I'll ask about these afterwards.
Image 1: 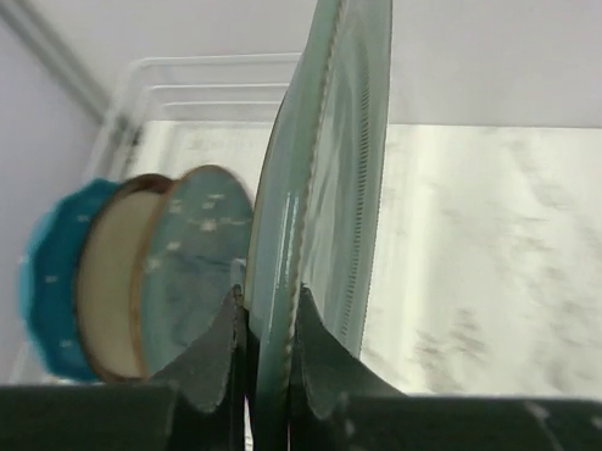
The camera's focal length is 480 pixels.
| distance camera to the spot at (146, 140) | 65 cm |
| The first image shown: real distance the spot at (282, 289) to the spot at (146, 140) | 60 cm |
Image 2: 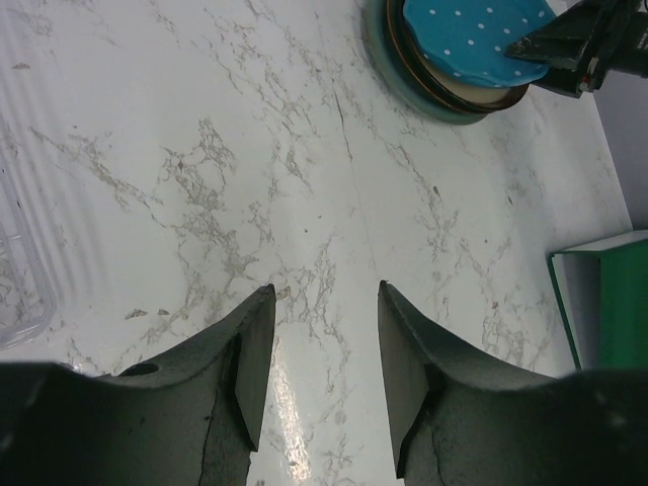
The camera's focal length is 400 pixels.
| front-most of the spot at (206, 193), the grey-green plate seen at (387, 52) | the spot at (206, 193) |
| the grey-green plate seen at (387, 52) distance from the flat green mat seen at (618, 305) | 43 cm |
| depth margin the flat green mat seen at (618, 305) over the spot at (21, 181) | 19 cm |
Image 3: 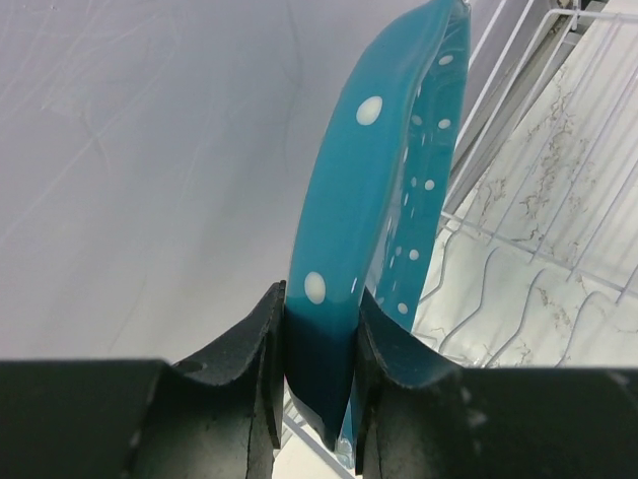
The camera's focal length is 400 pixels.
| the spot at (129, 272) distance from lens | 23 cm |
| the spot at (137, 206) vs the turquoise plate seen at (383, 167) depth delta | 12 cm |
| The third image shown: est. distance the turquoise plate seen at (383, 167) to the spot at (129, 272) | 19 cm |
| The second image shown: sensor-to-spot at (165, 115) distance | 37 cm |
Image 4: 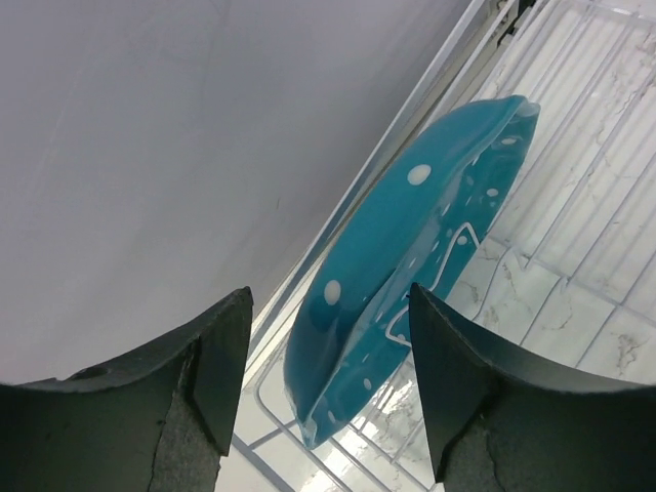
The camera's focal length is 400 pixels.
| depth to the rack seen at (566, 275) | 28 cm |
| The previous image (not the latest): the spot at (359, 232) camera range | 9 cm |
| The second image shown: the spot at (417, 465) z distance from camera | 8 cm |
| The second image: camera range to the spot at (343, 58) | 47 cm |
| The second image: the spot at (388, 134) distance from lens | 48 cm |
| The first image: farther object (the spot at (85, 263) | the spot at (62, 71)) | the spot at (62, 71) |
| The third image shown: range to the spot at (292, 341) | 10 cm |
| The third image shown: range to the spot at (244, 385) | 6 cm |
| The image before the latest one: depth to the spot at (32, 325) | 21 cm |
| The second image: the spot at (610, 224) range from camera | 63 cm |
